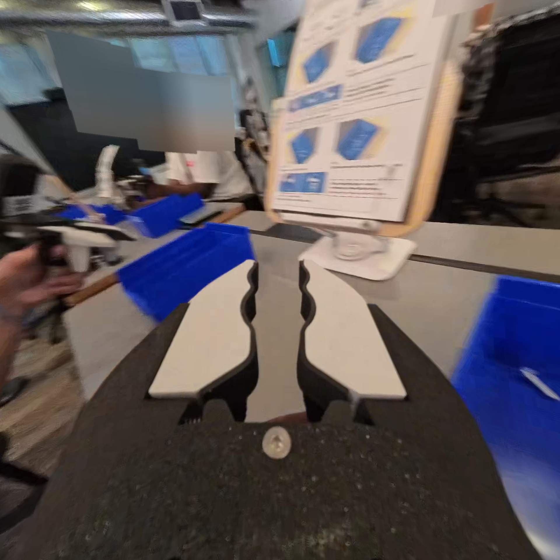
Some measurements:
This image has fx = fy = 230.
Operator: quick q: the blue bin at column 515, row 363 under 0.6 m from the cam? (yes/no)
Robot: yes
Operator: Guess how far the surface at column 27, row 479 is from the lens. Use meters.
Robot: 0.593
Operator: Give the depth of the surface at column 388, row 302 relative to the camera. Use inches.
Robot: 15.9
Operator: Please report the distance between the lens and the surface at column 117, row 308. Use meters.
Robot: 0.634
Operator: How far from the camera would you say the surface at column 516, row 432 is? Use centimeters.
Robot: 22.5
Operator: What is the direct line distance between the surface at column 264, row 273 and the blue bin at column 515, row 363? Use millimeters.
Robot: 458
